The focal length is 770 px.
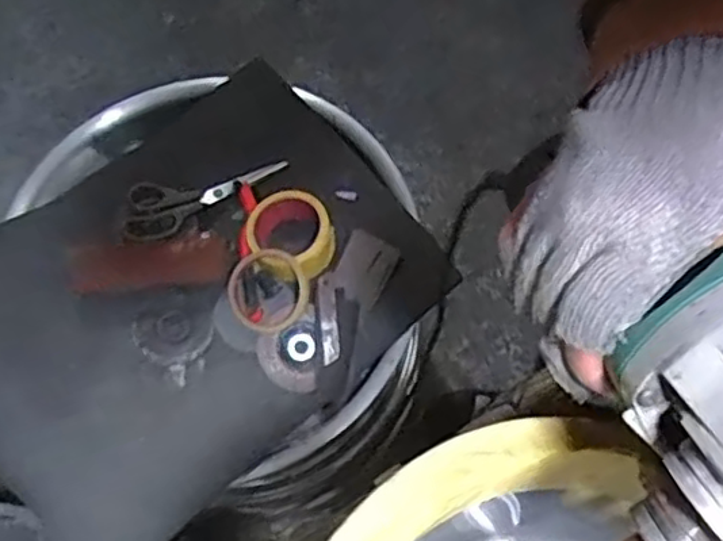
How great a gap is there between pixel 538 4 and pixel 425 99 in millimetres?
263

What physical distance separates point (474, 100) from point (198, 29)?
496 mm

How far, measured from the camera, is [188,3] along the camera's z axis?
1.329 metres

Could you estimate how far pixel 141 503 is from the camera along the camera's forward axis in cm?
74.0

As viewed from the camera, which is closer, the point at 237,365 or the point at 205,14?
the point at 237,365

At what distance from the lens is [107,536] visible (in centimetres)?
74.5

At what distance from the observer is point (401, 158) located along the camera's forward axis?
1.284 m

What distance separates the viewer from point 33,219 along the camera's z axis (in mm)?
841

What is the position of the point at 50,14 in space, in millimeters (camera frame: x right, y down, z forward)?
(-538, -444, 1333)

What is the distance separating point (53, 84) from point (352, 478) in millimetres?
800

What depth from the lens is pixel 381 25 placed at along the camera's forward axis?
1.334 m

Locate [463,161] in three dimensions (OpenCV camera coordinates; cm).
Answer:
(16.8, -17.9, 126.7)

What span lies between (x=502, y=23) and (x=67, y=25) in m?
0.742

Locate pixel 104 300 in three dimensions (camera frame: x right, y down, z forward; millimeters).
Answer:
(-263, 31, 788)

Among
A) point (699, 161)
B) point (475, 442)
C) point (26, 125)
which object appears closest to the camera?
point (699, 161)

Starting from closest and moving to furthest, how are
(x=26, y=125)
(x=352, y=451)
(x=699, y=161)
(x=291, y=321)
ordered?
(x=699, y=161) < (x=291, y=321) < (x=352, y=451) < (x=26, y=125)

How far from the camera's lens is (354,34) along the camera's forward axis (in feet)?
4.375

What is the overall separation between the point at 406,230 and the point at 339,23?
0.635 m

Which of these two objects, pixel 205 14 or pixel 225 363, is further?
pixel 205 14

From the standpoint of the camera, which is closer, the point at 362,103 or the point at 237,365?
the point at 237,365

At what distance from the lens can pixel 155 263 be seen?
797mm

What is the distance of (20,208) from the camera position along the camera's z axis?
34.33 inches

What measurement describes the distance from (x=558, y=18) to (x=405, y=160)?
36.4 centimetres
